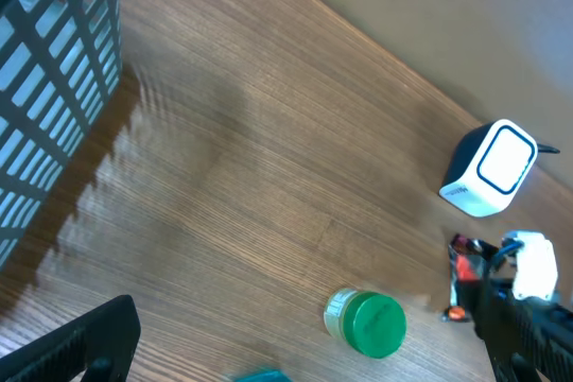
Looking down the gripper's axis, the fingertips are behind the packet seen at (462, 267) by 30.8 cm.
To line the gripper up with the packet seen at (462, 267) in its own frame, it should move 20.5 cm to the right and 22.9 cm down.
